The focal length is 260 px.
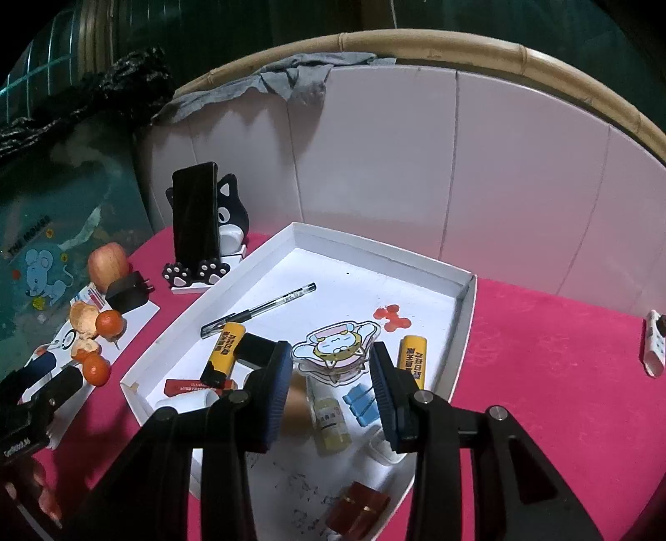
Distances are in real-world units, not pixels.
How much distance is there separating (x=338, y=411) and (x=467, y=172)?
25.8 centimetres

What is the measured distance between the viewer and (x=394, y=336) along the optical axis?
226 mm

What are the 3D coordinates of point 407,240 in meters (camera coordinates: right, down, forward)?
(0.097, -0.049, 0.307)

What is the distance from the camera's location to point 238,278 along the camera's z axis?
279 millimetres

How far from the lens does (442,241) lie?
0.943 feet

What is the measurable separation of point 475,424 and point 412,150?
258mm

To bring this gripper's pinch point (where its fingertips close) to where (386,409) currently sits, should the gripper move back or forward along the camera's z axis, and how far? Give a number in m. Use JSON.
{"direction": "back", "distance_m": 0.051}

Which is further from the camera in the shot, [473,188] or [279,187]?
[279,187]

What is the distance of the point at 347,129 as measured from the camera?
0.252 meters

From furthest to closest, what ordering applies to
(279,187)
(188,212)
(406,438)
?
1. (279,187)
2. (188,212)
3. (406,438)

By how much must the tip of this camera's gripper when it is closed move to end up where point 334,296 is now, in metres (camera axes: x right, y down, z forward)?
(0.003, -0.018, 0.141)

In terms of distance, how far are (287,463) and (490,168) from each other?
1.062 feet

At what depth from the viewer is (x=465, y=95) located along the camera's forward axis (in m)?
0.176

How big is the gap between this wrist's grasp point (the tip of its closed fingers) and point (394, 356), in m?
0.101

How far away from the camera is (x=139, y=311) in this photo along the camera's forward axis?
28.1 centimetres

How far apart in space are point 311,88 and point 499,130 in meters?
0.199

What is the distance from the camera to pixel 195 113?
0.301 meters

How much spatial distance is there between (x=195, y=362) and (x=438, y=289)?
266mm

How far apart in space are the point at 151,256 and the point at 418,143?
0.453 m

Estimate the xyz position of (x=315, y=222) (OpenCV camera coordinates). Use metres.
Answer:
(-0.020, -0.079, 0.348)

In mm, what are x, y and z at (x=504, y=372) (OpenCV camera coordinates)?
(160, 84, 183)

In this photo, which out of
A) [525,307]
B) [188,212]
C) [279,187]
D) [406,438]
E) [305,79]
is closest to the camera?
[406,438]

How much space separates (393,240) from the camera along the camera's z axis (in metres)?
0.315

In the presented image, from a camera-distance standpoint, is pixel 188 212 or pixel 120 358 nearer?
pixel 120 358

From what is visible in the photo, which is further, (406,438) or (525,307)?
(525,307)

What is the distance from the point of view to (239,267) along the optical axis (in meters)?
0.283

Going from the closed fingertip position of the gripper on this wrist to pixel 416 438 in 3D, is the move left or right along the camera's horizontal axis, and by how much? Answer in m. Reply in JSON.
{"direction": "right", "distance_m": 0.024}
